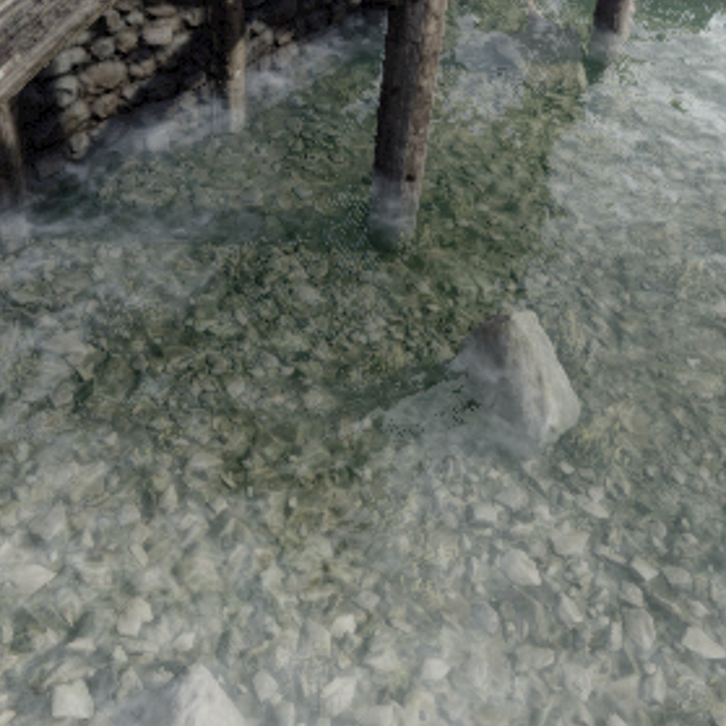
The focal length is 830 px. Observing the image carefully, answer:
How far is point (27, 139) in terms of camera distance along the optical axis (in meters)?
6.43

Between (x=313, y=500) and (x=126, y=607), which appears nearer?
(x=126, y=607)

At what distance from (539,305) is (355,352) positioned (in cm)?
176

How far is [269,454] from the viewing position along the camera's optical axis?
5.74 meters

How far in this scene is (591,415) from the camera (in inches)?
250

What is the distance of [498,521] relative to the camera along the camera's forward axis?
5605 mm

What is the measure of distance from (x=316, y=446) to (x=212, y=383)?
34.6 inches

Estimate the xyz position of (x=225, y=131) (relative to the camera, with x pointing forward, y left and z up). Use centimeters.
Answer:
(808, 135, 230)

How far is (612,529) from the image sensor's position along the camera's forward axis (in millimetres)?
5603

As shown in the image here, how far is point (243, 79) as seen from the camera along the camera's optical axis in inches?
312

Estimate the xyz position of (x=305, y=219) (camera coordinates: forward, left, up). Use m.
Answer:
(7.42, 0.50, 1.31)

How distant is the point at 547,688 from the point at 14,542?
315cm

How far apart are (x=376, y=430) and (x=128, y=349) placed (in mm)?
1869

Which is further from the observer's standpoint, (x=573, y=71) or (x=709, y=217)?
(x=573, y=71)

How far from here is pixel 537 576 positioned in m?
5.35

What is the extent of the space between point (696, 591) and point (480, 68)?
21.9 ft

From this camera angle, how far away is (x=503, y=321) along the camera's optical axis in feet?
19.0

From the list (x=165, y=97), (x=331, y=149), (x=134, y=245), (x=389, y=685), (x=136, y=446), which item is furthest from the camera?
(x=331, y=149)

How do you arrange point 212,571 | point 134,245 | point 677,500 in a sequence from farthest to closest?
point 134,245, point 677,500, point 212,571

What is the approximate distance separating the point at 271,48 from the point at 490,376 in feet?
14.4

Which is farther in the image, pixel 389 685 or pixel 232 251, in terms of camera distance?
pixel 232 251

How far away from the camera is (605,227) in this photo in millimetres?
7961

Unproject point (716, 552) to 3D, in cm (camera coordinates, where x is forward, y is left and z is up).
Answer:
(565, -239, -125)
